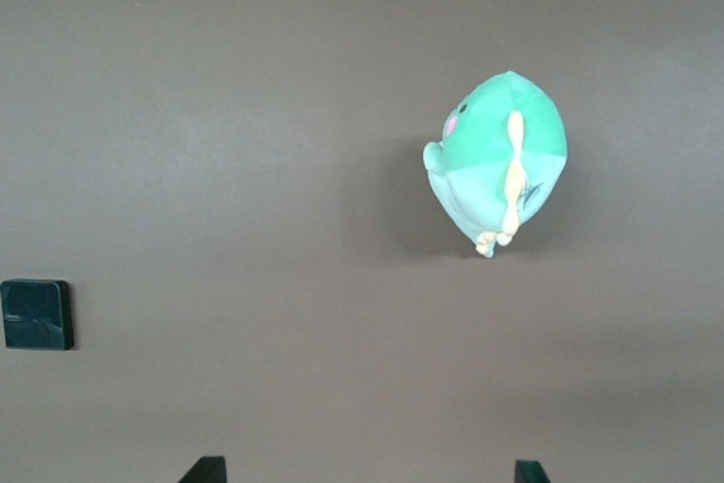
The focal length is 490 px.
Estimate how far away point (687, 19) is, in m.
0.528
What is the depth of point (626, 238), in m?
0.565
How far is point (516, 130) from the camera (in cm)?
37.1
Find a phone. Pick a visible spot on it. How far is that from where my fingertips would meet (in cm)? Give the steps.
Where the fingertips would meet: pixel (375, 472), depth: about 16.4 cm
Phone: pixel (37, 315), depth: about 58.0 cm
Forward = object depth - fingertip depth = 58.0 - 16.4 = 41.6 cm
Right of the fingertips: about -43.3 cm
Down from the fingertips: about -3.4 cm
Distance = sqrt(forward^2 + right^2 + down^2) = sqrt(41.6^2 + (-43.3)^2 + (-3.4)^2) = 60.1 cm
